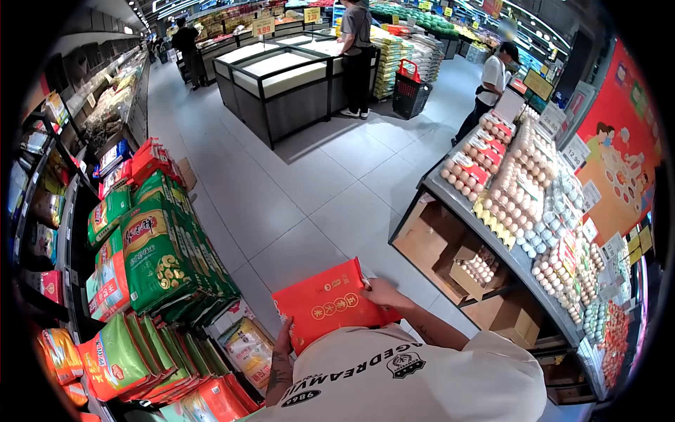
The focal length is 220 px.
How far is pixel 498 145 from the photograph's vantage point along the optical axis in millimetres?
964

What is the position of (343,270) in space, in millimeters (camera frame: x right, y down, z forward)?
(12, 180, 677)

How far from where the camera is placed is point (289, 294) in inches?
26.74

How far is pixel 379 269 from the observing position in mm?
1562

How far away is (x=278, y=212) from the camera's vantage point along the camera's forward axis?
1.75 meters

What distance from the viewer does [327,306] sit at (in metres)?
0.63

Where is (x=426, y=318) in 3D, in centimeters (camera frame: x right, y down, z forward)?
(20.2, 24.1, 43.2)

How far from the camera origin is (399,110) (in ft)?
8.06

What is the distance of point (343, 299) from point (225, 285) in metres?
0.94

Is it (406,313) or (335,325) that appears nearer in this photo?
(406,313)

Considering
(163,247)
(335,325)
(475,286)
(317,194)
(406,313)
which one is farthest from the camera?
(317,194)

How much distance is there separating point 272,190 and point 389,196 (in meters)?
1.01

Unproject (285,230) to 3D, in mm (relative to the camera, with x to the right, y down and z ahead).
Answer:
(-435, 127, 1685)

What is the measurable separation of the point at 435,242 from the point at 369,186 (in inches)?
28.88

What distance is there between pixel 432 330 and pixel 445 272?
1085 mm

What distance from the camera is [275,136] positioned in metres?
1.88

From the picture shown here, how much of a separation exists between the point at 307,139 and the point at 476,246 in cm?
183.2

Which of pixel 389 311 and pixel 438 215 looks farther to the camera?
pixel 438 215

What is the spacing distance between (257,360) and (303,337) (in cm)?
78.7

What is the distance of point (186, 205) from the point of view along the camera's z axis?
148.7 cm

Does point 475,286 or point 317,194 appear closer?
point 475,286

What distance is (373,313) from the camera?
1.938ft

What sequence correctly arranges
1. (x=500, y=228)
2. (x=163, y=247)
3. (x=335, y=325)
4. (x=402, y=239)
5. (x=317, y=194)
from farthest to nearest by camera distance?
1. (x=317, y=194)
2. (x=402, y=239)
3. (x=500, y=228)
4. (x=163, y=247)
5. (x=335, y=325)
